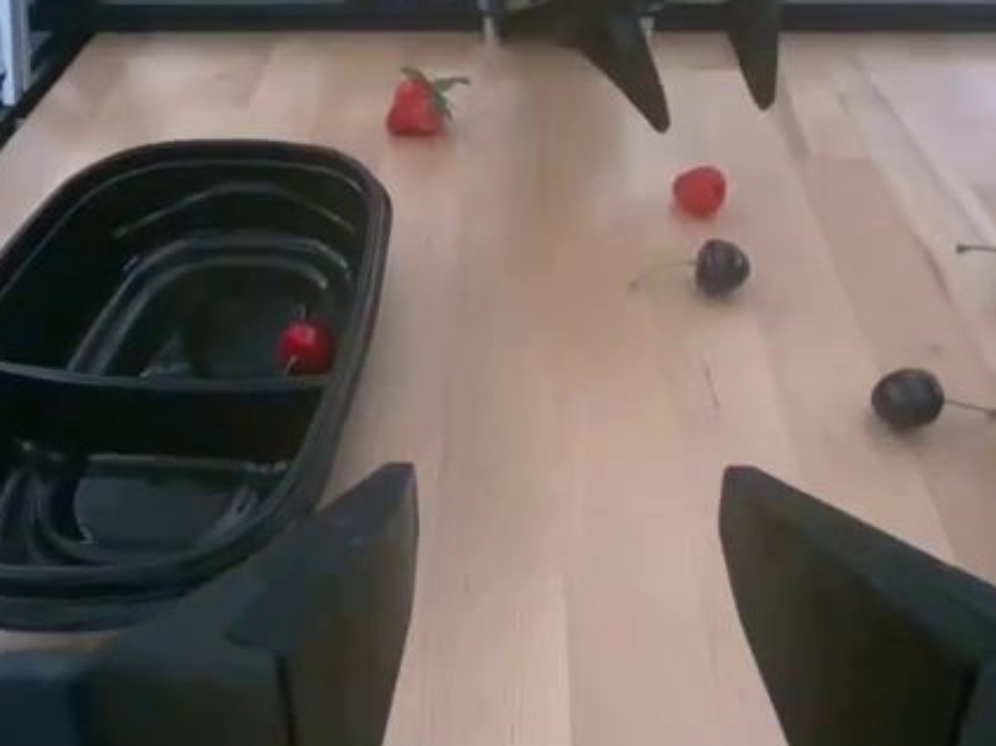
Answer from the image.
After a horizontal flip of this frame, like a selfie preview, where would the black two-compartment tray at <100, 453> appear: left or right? right
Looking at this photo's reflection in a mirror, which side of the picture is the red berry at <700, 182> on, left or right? left
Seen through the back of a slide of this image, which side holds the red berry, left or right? left
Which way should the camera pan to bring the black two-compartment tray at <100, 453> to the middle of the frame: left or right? left
